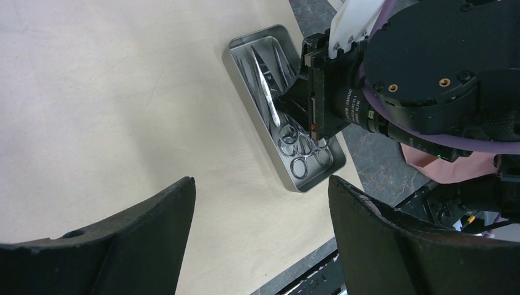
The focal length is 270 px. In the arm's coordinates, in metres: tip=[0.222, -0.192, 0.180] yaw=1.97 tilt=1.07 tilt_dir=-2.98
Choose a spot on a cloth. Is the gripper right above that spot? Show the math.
Cloth: at (125, 119)
Spot straight below the gripper: (205, 183)
Error right in the picture ≈ -0.085 m
Error up in the picture ≈ 0.066 m
Picture right, in the arm's axes = (cos(yaw), sin(yaw)) = (cos(1.97), sin(1.97)) = (-0.389, 0.921)
Picture up, in the arm's axes = (-sin(yaw), cos(yaw)) = (-0.921, -0.389)
Move = error right * picture right + error up * picture up = -0.085 * (-0.389, 0.921) + 0.066 * (-0.921, -0.389) = (-0.028, -0.104) m
New position = tip + move = (0.222, -0.192) + (-0.028, -0.104) = (0.194, -0.296) m
Distance to move = sqrt((-0.028)^2 + (-0.104)^2) = 0.108 m
Lined up (within 0.02 m)? 0.108 >= 0.02, so no
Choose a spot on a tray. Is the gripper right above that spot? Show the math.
Tray: at (325, 161)
Spot straight below the gripper: (205, 183)
Error right in the picture ≈ 0.165 m
Error up in the picture ≈ 0.029 m
Picture right, in the arm's axes = (cos(yaw), sin(yaw)) = (cos(1.97), sin(1.97)) = (-0.389, 0.921)
Picture up, in the arm's axes = (-sin(yaw), cos(yaw)) = (-0.921, -0.389)
Move = error right * picture right + error up * picture up = 0.165 * (-0.389, 0.921) + 0.029 * (-0.921, -0.389) = (-0.091, 0.141) m
New position = tip + move = (0.222, -0.192) + (-0.091, 0.141) = (0.131, -0.051) m
Distance to move = sqrt((-0.091)^2 + 0.141^2) = 0.168 m
Lined up (within 0.02 m)? 0.168 >= 0.02, so no
